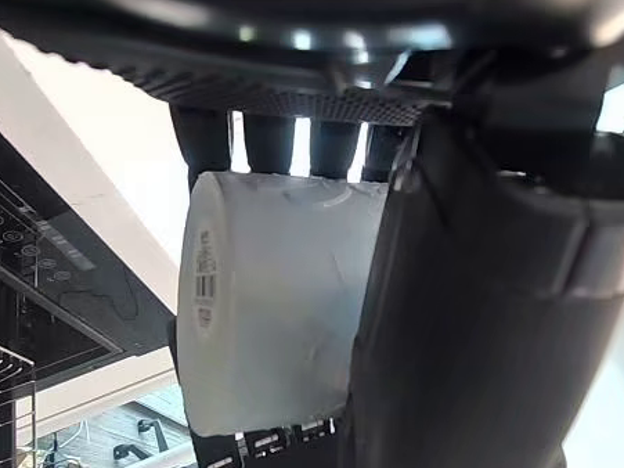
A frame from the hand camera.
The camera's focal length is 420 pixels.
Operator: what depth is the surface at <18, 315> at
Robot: Depth: 0.511 meters.
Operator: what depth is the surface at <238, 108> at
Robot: Depth: 0.092 meters.
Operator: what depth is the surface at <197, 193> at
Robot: Depth: 0.112 meters.
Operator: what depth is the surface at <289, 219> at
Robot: Depth: 0.101 meters.
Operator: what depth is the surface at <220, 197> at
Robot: Depth: 0.101 meters.
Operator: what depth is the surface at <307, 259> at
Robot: Depth: 0.100 meters.
